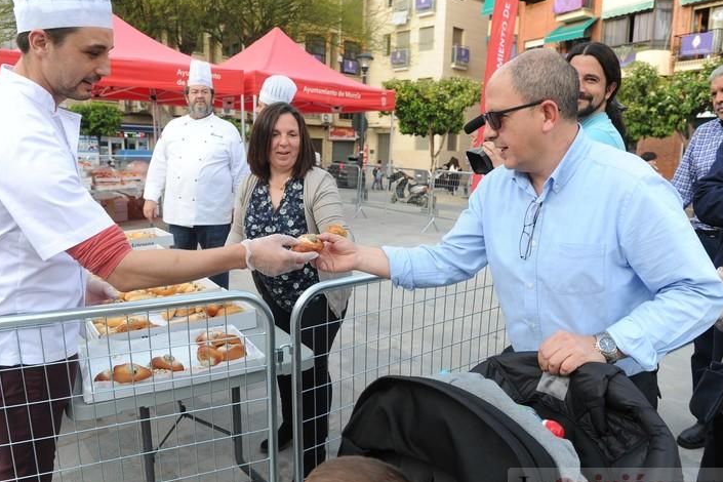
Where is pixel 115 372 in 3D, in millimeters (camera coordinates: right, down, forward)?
(-853, 456, 1843)

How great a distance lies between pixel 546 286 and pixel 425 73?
118 ft

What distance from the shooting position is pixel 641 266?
1.46m

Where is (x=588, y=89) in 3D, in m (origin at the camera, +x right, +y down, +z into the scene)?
(1.16, -0.78, 2.78)

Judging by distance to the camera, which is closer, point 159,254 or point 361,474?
point 361,474

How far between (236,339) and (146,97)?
9.03 metres

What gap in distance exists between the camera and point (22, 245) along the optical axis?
5.12 ft

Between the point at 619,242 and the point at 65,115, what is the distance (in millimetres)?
1729

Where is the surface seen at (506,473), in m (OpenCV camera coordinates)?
(0.27, 0.44, 1.02)

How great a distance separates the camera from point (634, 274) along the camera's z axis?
5.02 ft

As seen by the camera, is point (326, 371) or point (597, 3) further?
point (597, 3)

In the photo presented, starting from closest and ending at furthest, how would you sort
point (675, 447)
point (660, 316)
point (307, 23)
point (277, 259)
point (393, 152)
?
1. point (675, 447)
2. point (660, 316)
3. point (277, 259)
4. point (307, 23)
5. point (393, 152)

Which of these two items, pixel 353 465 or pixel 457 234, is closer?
pixel 353 465

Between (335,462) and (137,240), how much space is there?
339 centimetres

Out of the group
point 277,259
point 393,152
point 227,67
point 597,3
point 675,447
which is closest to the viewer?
point 675,447

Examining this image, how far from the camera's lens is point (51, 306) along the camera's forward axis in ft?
5.44

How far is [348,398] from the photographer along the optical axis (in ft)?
11.4

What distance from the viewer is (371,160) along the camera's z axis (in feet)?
128

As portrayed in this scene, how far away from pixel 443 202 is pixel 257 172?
8731mm

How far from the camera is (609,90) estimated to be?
2.86 metres

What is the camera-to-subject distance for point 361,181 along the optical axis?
43.0 feet

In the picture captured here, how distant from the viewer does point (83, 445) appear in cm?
310

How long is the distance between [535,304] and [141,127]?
32888mm
